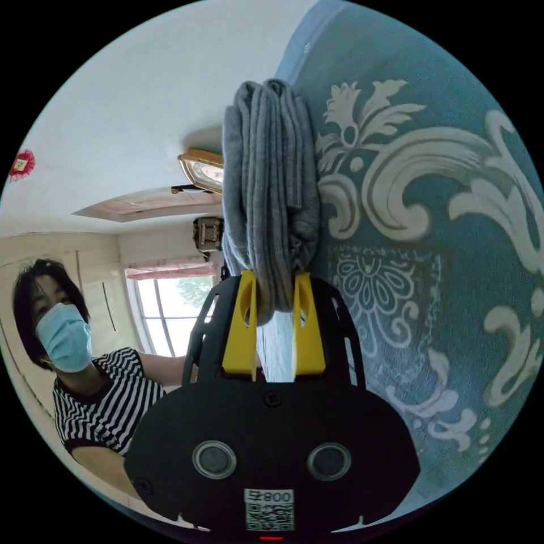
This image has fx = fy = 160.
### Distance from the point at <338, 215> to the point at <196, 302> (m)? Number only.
3.71

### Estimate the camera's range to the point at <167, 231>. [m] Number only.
2.64

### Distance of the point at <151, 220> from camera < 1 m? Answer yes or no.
no

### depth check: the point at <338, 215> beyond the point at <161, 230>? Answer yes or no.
no

